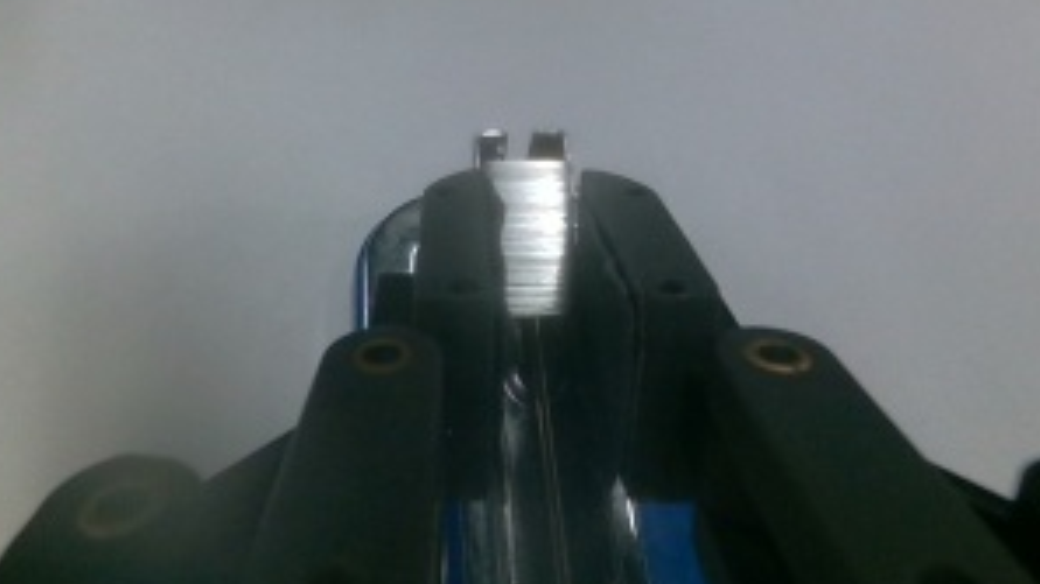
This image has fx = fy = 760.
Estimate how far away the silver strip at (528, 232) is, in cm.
10.2
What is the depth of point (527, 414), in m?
0.09
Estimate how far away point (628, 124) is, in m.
0.17
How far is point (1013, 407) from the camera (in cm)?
13.8
